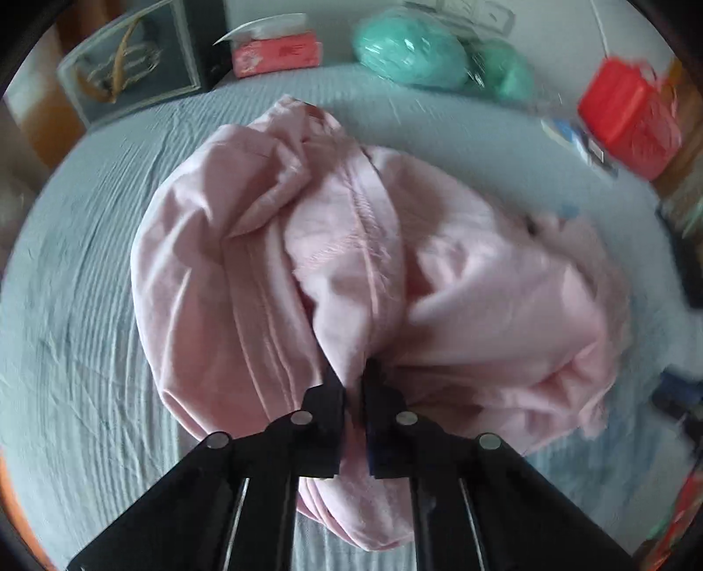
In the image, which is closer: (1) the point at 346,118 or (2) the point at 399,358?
(2) the point at 399,358

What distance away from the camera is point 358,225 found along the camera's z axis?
0.129m

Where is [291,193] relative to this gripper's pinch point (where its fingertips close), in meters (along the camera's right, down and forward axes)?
(-0.033, -0.093, 0.012)

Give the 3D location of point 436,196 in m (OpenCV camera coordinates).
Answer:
(0.051, -0.059, 0.145)

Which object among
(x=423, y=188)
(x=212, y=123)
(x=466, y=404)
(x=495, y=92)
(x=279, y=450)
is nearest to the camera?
(x=279, y=450)

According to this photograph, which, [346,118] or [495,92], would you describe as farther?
[495,92]

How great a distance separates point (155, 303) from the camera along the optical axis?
11.1cm

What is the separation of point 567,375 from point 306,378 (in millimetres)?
151

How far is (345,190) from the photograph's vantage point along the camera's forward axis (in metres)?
0.141

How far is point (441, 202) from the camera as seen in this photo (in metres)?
0.144

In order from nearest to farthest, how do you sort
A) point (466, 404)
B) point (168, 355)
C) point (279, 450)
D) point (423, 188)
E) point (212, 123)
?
point (279, 450) < point (168, 355) < point (466, 404) < point (423, 188) < point (212, 123)

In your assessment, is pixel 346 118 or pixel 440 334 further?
pixel 346 118

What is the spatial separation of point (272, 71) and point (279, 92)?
8.2 centimetres

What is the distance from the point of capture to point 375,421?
7.8cm

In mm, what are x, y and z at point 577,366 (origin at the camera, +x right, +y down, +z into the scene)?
(139, 43, 118)

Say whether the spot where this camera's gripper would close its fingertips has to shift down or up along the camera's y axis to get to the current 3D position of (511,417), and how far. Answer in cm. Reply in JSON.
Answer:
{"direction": "down", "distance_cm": 3.1}

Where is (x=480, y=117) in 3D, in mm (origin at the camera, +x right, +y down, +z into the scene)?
(151, -209, 238)

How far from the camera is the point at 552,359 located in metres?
0.117

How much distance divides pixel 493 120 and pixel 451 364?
0.991 ft

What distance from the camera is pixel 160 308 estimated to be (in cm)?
11.1

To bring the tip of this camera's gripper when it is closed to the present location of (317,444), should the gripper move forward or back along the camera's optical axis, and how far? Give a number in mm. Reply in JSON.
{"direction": "back", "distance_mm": 59}

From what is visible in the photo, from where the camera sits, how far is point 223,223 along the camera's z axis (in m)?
0.129

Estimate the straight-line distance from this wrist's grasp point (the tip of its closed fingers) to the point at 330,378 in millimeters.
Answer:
29

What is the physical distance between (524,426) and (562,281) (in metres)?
0.083

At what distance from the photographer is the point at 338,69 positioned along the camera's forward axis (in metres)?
0.262

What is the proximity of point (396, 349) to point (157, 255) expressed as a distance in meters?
0.131

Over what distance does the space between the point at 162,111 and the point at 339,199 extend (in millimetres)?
317
